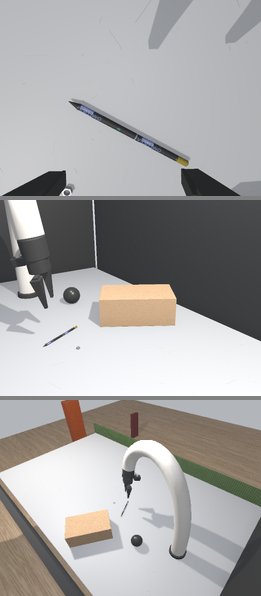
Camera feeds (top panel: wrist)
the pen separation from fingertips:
0.114 m.
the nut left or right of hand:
Left.
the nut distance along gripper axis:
0.117 m.
